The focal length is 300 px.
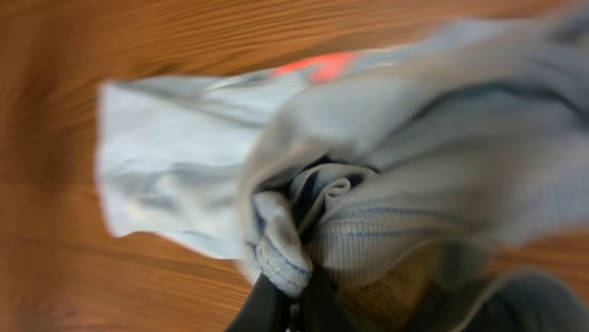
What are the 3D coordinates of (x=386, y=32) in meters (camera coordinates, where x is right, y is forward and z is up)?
(0.064, 0.200, 0.089)

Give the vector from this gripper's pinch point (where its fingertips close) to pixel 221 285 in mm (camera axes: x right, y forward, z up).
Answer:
(-67, 188, -79)

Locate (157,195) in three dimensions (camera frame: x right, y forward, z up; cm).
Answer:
(-11.9, 26.5, -2.8)

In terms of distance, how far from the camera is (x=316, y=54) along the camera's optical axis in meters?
0.221

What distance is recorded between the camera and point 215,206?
24.3cm

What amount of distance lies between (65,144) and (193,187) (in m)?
0.215

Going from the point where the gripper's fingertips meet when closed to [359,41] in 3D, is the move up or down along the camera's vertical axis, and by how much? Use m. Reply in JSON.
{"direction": "up", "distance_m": 0.120}

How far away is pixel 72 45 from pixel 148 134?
16.4 cm

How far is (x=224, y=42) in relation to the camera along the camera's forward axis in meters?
0.251

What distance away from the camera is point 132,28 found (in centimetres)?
28.9

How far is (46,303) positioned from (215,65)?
0.418 metres

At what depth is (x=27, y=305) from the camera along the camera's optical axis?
42.9 centimetres

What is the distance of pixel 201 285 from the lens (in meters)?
0.293

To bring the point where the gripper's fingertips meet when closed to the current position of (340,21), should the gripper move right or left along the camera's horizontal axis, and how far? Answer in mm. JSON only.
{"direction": "right", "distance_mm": 34}

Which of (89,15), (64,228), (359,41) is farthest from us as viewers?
(64,228)

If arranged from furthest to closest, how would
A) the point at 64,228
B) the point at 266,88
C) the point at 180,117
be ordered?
the point at 64,228, the point at 180,117, the point at 266,88

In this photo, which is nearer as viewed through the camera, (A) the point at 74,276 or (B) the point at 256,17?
(B) the point at 256,17

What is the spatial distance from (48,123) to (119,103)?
0.481ft

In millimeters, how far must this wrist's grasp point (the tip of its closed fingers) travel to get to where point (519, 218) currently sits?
150

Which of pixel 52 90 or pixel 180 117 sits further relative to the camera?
pixel 52 90

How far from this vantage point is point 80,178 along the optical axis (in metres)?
0.347

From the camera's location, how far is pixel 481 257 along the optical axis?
18.1cm

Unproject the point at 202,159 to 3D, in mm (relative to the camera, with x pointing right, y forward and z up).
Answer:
(-75, 251, 5)

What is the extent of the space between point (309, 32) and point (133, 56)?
0.603 ft

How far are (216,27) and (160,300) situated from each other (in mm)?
280

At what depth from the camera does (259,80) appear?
0.787 ft
